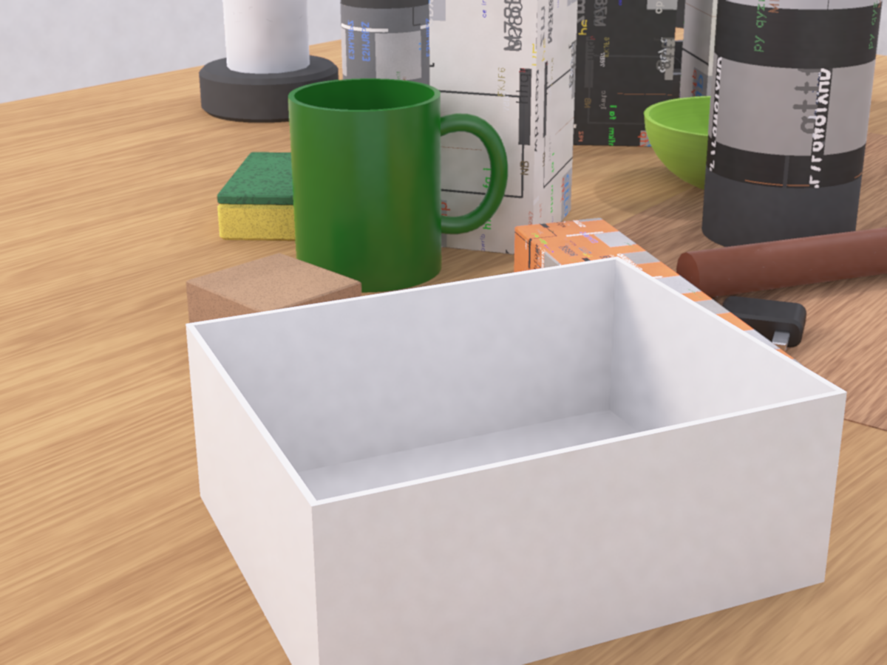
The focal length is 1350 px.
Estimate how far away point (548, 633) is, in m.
0.412
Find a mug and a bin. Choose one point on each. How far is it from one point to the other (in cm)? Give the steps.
Mug: at (379, 179), depth ≈ 68.7 cm
Bin: at (517, 521), depth ≈ 39.2 cm
Gap across the image ≈ 14.3 cm
Depth gap = 68.7 − 39.2 = 29.5 cm
Straight-line distance = √(gap across the image² + depth gap²) = √(14.3² + 29.5²) = 32.8 cm
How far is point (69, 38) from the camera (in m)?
3.120
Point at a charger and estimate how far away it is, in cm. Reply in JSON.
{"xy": [771, 318], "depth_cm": 63.4}
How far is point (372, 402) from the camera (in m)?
0.523
